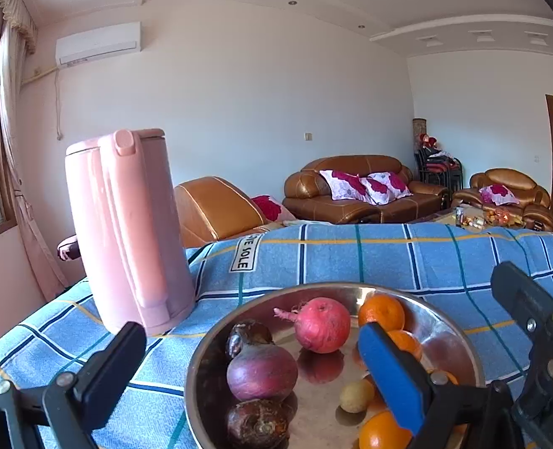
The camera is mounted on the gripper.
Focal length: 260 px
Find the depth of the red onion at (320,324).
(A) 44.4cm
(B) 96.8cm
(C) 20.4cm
(C)
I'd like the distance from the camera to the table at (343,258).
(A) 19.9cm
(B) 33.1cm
(B)
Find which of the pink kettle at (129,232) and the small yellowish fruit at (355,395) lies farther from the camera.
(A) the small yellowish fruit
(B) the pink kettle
(B)
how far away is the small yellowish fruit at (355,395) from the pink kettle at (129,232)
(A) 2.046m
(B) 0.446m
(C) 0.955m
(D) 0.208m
(D)
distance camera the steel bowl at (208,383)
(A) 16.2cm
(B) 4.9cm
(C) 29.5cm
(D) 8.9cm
(A)
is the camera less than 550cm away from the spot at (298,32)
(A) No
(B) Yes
(B)
